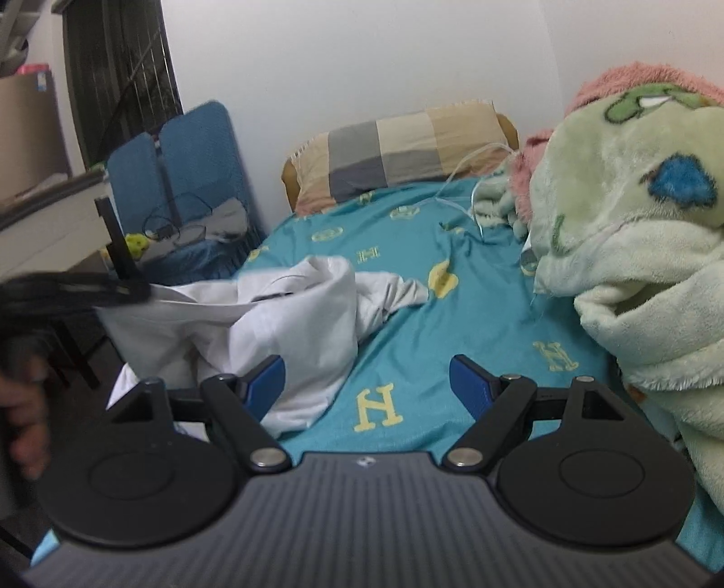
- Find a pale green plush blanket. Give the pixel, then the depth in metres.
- (634, 249), 0.173 metres
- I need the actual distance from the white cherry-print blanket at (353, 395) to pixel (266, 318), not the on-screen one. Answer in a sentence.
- This image doesn't seem to have a white cherry-print blanket in it.
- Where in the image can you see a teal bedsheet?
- (453, 317)
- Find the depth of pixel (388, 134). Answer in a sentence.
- The camera is 1.038 metres from pixel (388, 134).
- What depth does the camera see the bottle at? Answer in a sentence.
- I don't see a bottle.
